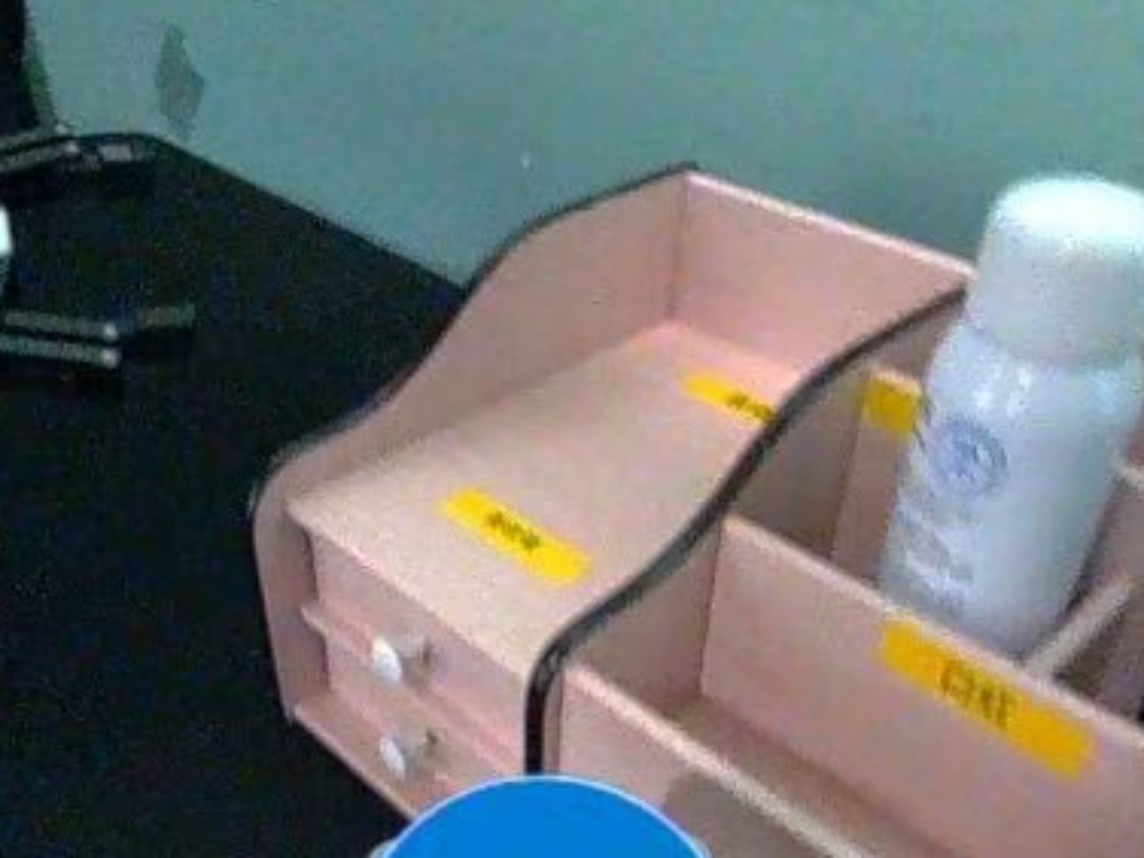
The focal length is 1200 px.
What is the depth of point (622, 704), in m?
0.271
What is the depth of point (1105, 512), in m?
0.286
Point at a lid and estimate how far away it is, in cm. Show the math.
Pixel: (1075, 263)
Edge pixels: (1047, 358), (1098, 179)
Span in the image = √((1098 − 1047)² + (358 − 179)²) = 186 px
Physical span ≈ 3.7 cm
Depth = focal length × physical span / span in the image = 1200 × 3.7 / 186 = 23.9 cm
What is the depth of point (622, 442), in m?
0.371
